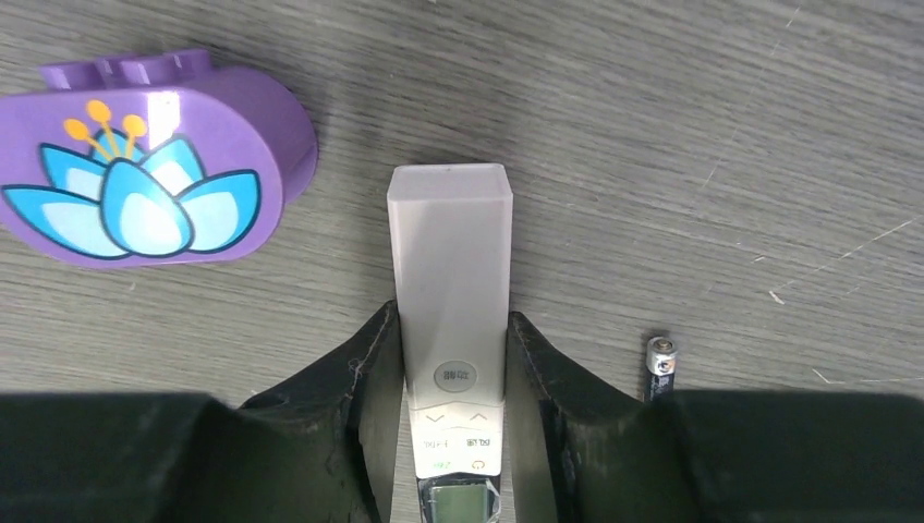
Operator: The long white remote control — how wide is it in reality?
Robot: 0.028 m.
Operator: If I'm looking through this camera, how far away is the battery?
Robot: 0.164 m.
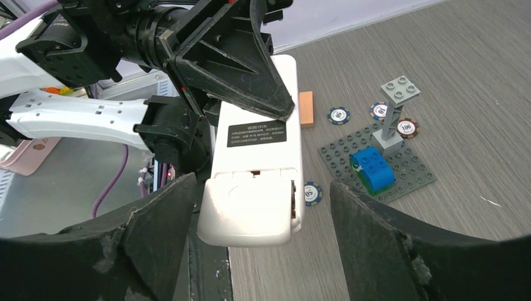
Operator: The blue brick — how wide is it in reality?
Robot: 0.037 m.
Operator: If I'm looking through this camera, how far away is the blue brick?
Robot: 0.377 m.
